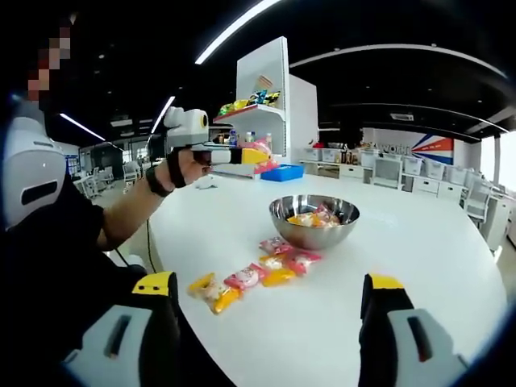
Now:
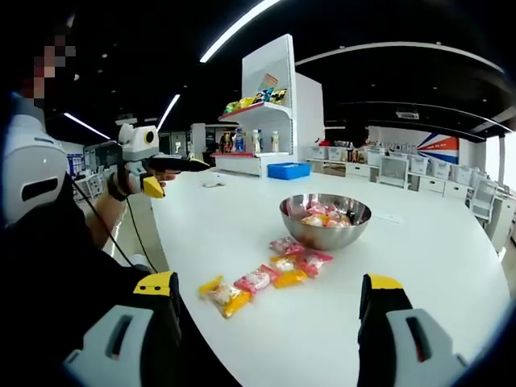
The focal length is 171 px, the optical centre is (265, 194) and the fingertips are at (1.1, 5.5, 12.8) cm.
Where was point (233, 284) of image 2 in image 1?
[223, 281]
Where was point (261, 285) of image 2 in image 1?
[250, 283]
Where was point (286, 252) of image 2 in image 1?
[276, 252]
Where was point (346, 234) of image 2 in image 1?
[334, 233]
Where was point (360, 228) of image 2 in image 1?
[349, 228]
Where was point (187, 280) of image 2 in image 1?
[180, 278]
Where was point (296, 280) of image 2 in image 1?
[284, 278]
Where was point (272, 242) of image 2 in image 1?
[262, 242]
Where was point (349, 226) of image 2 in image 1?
[337, 226]
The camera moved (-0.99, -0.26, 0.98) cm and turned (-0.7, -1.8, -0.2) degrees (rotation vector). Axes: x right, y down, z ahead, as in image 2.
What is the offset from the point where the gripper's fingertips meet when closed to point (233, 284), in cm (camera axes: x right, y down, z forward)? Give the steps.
Same point in image 1: (223, 281)
Lens distortion: too large to triangulate
Depth ≈ 24.9 cm
Right of the camera ≈ -5.3 cm
Down from the camera ≈ 14.8 cm
From the fingertips = (right, down, depth) − fingertips = (-5.3, 14.8, 24.9) − (1.1, 5.5, 12.8) = (-6.4, 9.3, 12.1) cm
Is that point where the fingertips would close? no
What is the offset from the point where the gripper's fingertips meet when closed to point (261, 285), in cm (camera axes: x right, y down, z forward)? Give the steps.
Same point in image 1: (250, 283)
Lens distortion: small
With the camera's turn undone = (250, 283) rotated by (0.7, 1.8, 0.2) degrees = (255, 280)
Parallax in x = 255 − 261 = -6 px, too small to triangulate
Depth ≈ 23.6 cm
Right of the camera ≈ -0.6 cm
Down from the camera ≈ 14.2 cm
From the fingertips = (right, down, depth) − fingertips = (-0.6, 14.2, 23.6) − (1.1, 5.5, 12.8) = (-1.7, 8.7, 10.8) cm
Is that point where the fingertips would close? no
